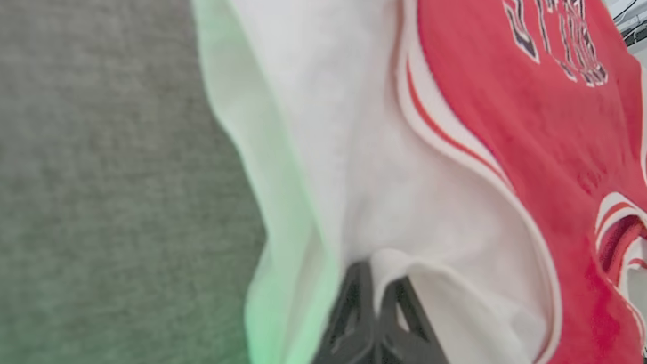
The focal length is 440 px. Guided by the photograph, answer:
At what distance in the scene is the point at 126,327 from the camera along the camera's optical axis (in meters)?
0.067

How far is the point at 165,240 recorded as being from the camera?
0.074 m

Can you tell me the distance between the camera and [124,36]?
7.6cm

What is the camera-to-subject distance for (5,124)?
0.063 meters

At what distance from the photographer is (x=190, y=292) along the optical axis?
0.075 metres

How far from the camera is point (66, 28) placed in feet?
0.232

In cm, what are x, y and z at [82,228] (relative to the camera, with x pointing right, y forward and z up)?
(-3.4, 6.6, -0.7)

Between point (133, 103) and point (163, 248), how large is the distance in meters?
0.024

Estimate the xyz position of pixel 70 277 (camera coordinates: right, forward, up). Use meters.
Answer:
(-0.035, 0.064, -0.013)

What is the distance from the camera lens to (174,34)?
8.3 centimetres

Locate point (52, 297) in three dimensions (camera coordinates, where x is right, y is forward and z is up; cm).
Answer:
(-3.7, 6.2, -1.6)

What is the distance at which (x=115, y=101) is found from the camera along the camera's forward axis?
73 millimetres

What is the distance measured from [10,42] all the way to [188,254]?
0.127ft

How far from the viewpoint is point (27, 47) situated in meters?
0.067

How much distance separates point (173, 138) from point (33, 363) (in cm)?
3.8

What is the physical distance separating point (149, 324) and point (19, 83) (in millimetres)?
39
